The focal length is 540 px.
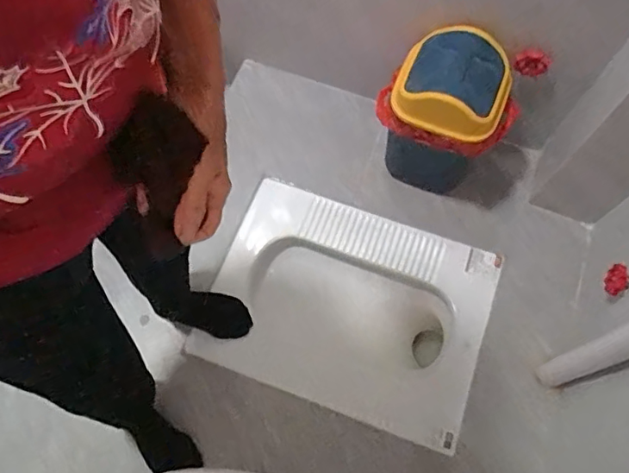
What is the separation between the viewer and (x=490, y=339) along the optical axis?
1.176m

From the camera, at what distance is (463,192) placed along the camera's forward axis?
50.44 inches

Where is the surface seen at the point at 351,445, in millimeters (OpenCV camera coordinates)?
(75, 417, 1087)

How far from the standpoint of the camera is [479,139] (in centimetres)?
102.1

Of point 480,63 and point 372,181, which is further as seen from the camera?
point 372,181

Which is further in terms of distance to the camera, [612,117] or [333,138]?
[333,138]

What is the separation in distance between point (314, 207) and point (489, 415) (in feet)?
1.895

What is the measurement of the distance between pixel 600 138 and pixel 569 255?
0.880 feet

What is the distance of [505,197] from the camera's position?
125.8 cm

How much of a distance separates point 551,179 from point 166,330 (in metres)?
0.915

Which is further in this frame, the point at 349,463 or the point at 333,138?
the point at 333,138

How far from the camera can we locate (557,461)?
101.6 centimetres

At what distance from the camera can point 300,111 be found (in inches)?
53.80

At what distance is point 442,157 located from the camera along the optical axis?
129.5cm

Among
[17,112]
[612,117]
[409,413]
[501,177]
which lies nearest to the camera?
[17,112]

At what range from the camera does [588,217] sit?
3.865 feet

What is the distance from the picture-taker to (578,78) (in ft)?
3.474

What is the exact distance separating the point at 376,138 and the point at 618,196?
529 mm

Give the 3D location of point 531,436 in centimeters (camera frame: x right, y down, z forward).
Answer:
(42.1, 38.8, 106.1)

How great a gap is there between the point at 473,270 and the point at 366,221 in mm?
258

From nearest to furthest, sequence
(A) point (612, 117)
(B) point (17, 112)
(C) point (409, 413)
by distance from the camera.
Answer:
1. (B) point (17, 112)
2. (A) point (612, 117)
3. (C) point (409, 413)

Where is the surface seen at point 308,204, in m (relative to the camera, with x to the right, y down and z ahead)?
(-0.013, -0.074, 1.253)

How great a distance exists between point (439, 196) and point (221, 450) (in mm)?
732
